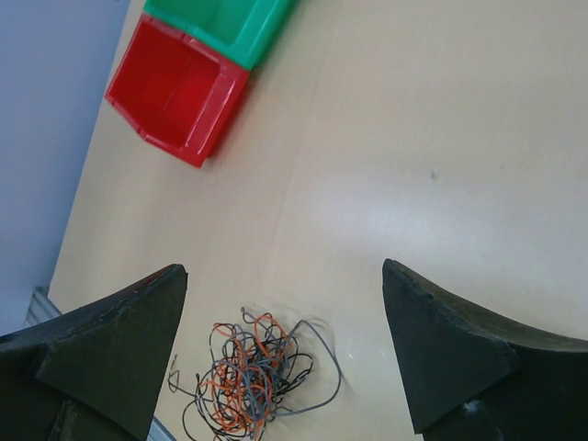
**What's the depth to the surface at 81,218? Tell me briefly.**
Maybe 651 millimeters.

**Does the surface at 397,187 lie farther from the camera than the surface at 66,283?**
No

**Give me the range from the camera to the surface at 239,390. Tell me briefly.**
The surface at 239,390 sits about 316 millimeters away.

